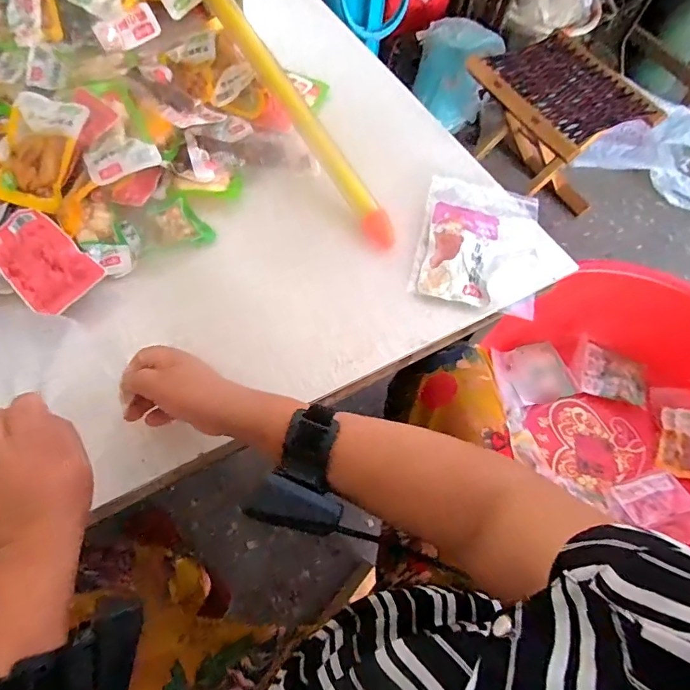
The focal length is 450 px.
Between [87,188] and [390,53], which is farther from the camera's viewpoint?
[390,53]

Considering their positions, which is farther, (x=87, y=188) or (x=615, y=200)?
(x=615, y=200)

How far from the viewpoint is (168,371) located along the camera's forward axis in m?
0.353

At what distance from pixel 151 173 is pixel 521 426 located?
0.808 meters

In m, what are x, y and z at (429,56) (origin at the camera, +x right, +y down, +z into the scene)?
(0.205, -0.727, 1.142)

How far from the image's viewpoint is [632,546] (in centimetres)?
23.5

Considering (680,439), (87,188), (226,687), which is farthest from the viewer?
(680,439)

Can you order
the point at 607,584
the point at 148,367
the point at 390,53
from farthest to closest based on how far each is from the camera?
the point at 390,53 > the point at 148,367 > the point at 607,584

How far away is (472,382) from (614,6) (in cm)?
138.8

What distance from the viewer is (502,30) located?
1146 millimetres

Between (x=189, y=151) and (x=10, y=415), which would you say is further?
(x=189, y=151)

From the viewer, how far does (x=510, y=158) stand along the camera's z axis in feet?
4.120

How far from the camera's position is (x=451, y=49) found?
1095 millimetres

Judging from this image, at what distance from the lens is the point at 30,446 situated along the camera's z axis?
10.51 inches

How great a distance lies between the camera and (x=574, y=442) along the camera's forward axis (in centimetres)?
95.1

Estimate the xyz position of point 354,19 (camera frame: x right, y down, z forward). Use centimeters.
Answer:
(1.6, -75.0, 103.2)

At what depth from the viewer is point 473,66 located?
1.020 metres

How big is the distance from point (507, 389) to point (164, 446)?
29.63 inches

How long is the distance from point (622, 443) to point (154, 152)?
100.8 centimetres

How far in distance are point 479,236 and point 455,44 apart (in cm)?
80.6

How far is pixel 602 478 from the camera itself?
0.922 meters

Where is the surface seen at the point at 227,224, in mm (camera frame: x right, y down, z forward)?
(-145, -147, 532)

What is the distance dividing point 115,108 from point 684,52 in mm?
1777
